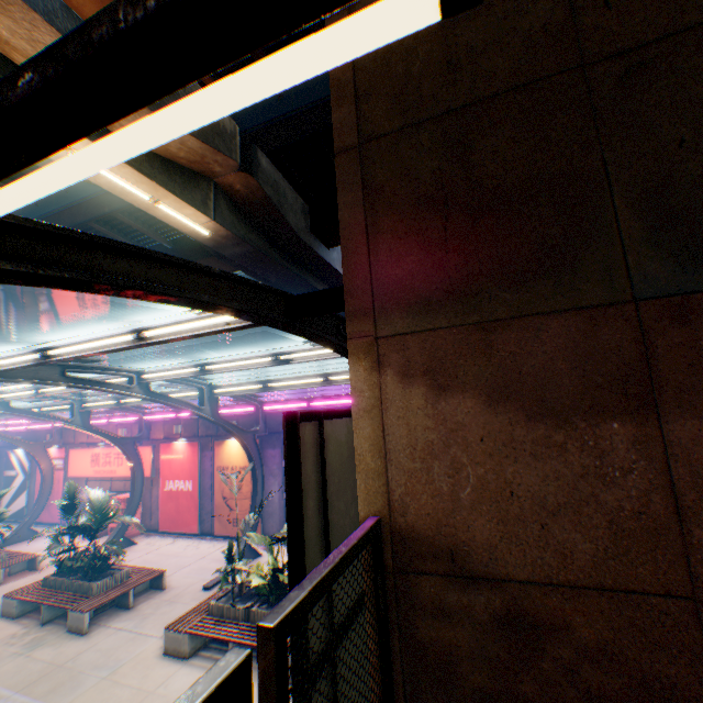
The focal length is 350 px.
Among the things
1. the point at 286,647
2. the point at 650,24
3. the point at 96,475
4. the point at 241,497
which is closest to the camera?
the point at 286,647

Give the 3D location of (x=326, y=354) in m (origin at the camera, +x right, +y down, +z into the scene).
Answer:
(-0.58, 0.06, 8.26)

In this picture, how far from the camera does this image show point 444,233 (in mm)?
2369

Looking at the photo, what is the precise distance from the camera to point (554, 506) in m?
1.94

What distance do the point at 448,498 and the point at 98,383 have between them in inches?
400

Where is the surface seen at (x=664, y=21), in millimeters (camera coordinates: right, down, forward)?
(1827, -1929, 2055)

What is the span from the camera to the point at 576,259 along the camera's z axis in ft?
6.75

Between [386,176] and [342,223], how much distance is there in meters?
0.46

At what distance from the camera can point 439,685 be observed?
79.7 inches

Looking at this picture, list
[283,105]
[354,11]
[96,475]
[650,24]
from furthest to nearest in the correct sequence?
1. [96,475]
2. [283,105]
3. [354,11]
4. [650,24]

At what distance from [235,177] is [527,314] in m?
13.0

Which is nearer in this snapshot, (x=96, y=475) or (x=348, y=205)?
(x=348, y=205)

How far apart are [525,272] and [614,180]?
0.70m

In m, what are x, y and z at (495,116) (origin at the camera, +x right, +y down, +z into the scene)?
(0.96, -1.57, 2.35)

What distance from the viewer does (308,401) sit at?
14836mm

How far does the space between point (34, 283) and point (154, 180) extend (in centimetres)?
998

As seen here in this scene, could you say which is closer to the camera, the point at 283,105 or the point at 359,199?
the point at 359,199

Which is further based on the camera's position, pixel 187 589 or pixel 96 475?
pixel 96 475

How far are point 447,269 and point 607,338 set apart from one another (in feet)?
3.25

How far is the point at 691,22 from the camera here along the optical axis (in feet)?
6.57

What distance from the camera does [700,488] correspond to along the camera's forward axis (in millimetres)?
1729

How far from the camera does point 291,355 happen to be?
8500 mm

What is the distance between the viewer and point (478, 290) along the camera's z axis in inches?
88.1
